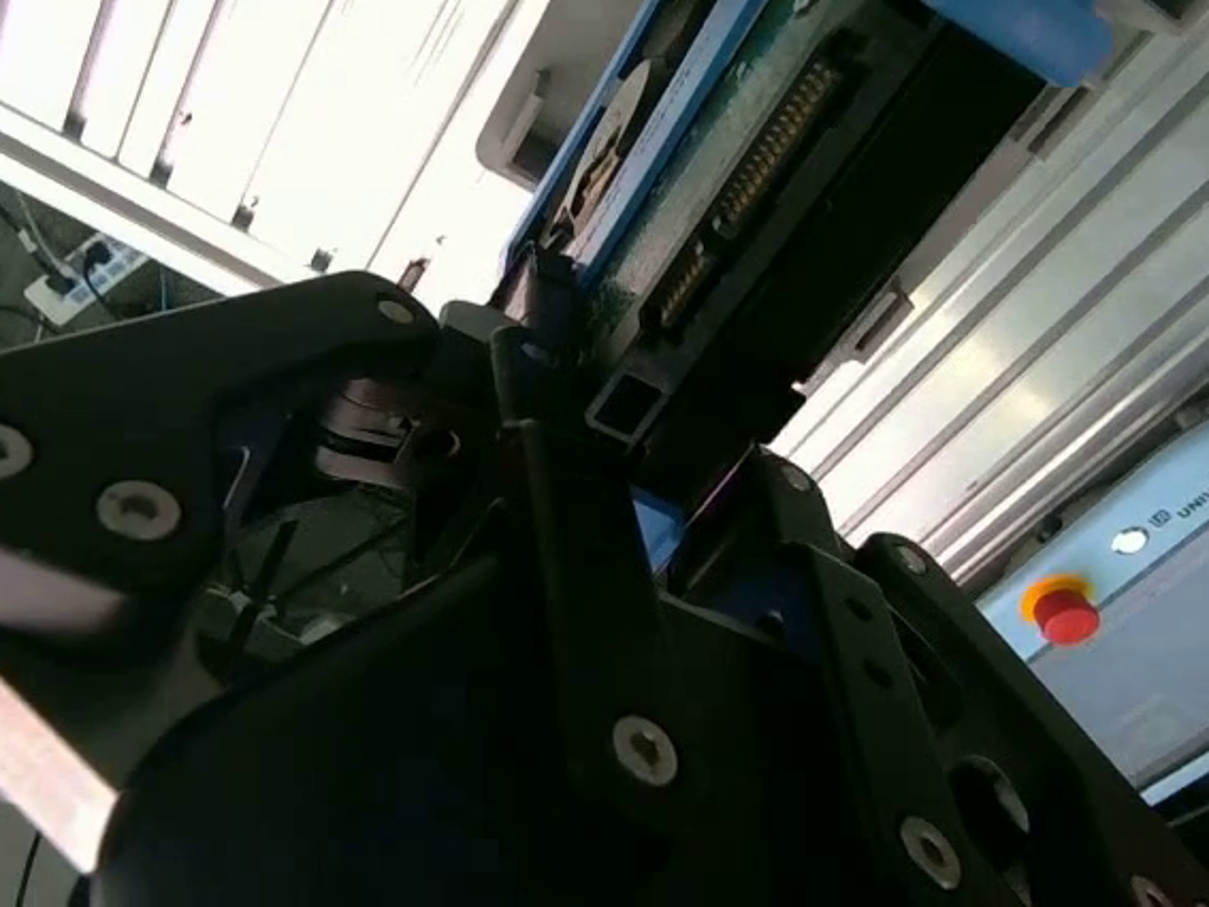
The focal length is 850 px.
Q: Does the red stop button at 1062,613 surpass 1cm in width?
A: yes
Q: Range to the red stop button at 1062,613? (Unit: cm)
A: 43.4
